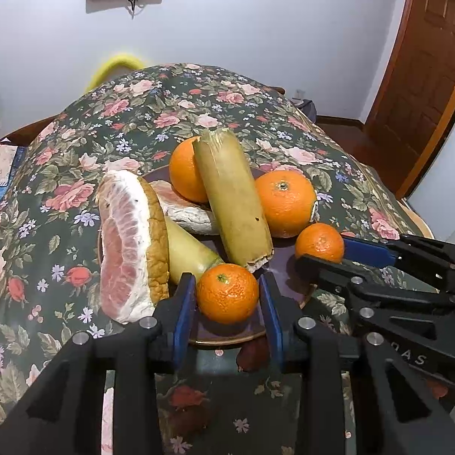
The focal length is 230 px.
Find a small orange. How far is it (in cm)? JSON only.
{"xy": [227, 289], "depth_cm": 10.9}
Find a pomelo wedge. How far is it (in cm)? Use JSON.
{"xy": [134, 283], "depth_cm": 12.5}
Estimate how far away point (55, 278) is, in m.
0.147
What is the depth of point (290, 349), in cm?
6.8
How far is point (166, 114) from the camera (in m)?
0.367
